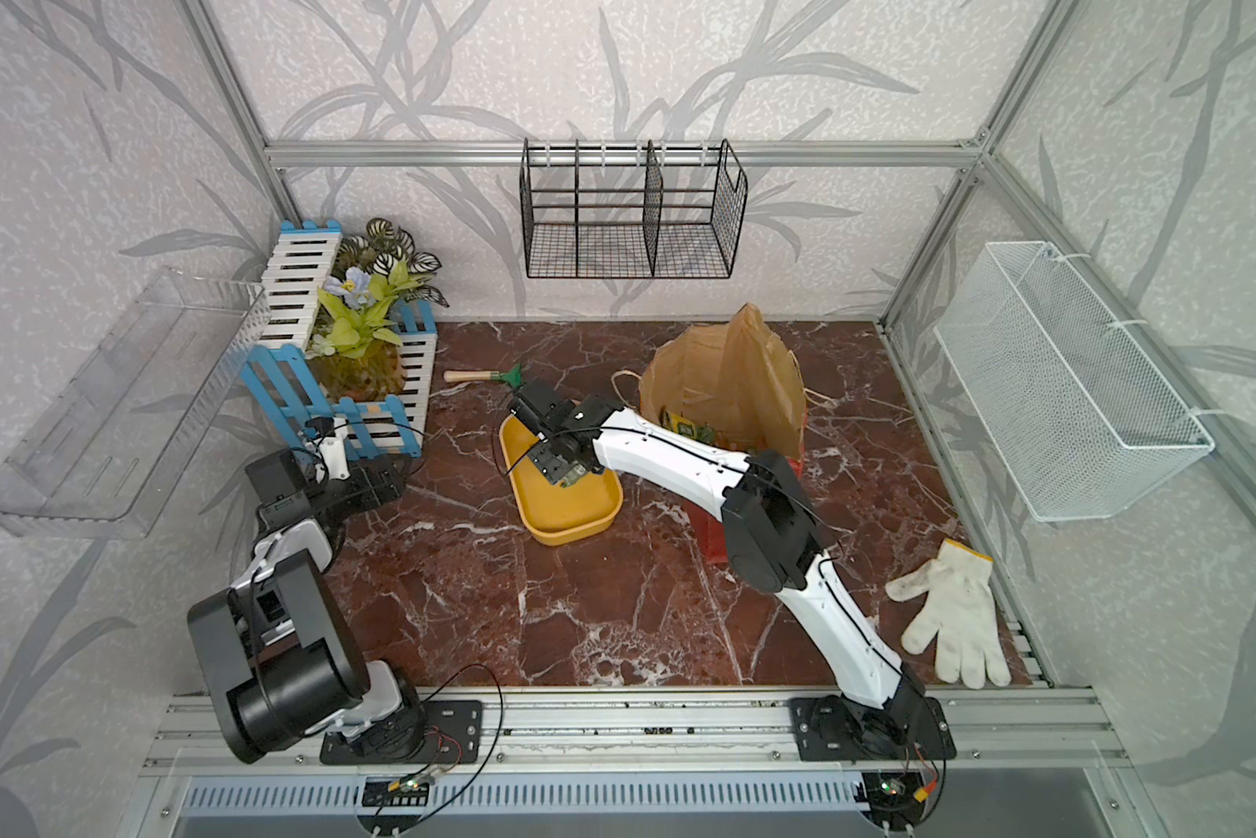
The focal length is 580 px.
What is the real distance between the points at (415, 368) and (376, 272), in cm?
27.1
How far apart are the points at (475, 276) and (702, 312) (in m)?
0.495
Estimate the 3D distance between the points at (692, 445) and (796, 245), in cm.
67.8
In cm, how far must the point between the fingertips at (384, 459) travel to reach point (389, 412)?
7.5
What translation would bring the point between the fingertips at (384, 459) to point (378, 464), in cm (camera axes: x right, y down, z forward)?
2.3, -0.7, -9.0
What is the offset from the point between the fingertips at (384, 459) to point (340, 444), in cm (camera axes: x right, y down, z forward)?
-3.0, -3.5, -9.0
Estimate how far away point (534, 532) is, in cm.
86.6
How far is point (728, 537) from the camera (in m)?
0.582
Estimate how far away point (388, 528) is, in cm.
93.8
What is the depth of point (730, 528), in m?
0.566
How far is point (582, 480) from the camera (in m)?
0.985
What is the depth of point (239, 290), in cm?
88.3
